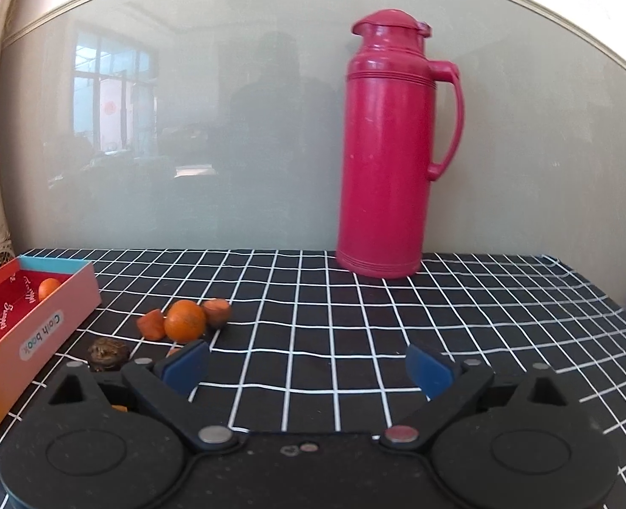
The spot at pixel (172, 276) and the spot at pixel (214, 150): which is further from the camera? The spot at pixel (214, 150) is the farther one.
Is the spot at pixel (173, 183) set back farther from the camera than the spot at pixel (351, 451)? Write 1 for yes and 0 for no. 1
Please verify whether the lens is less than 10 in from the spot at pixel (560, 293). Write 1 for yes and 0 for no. 0
